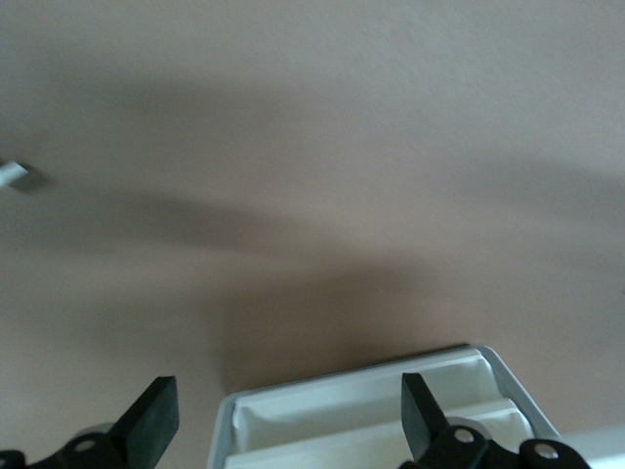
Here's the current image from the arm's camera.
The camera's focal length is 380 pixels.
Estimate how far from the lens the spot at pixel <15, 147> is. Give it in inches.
10.8 inches
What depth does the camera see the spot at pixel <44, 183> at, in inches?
11.3 inches
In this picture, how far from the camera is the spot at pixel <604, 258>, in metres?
0.363 metres
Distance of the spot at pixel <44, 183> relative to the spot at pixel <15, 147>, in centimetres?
3.0 centimetres
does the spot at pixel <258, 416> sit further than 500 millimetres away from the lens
no
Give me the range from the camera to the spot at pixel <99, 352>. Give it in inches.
14.0 inches
